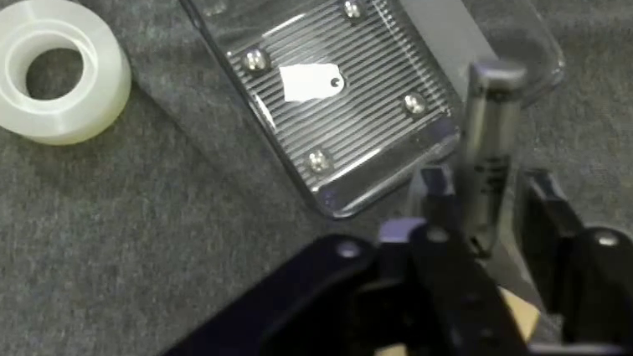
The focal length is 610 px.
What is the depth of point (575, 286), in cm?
13.1
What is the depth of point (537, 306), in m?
0.24
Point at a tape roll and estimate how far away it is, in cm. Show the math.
Pixel: (47, 23)
Edge pixels: (23, 135), (77, 4)
Apparent size = √((77 - 23)² + (135 - 4)²) = 142 px
Actual size ≈ 5.3 cm
Distance from the camera = focal length × actual size / apparent size = 610 × 5.3 / 142 = 22.8 cm
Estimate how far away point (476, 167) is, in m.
0.16
